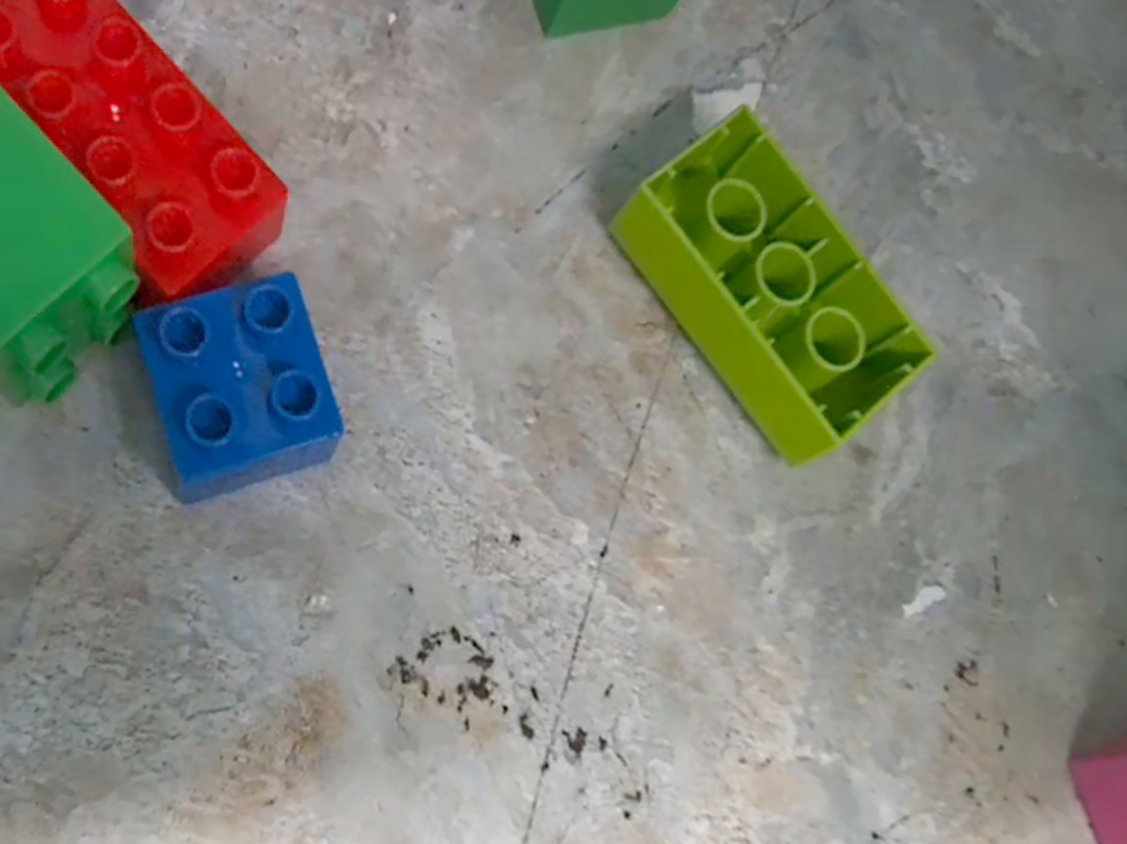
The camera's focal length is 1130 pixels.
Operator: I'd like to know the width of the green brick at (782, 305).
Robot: 3.9 cm.
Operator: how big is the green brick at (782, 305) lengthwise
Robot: 6.5 cm.
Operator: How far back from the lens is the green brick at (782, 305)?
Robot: 23.4 cm.
